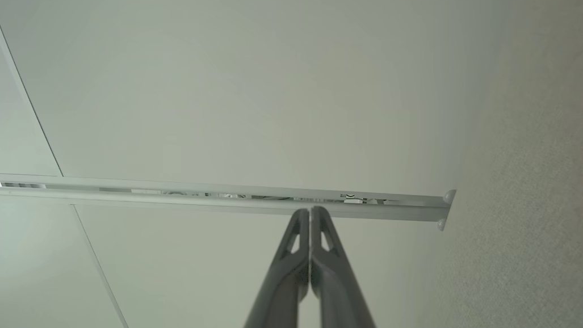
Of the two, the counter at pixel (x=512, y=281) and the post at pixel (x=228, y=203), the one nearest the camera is the counter.
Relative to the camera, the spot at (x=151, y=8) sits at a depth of 23 in.
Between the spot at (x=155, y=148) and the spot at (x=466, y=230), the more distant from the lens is the spot at (x=155, y=148).
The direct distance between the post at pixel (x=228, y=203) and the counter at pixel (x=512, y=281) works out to 25 in.
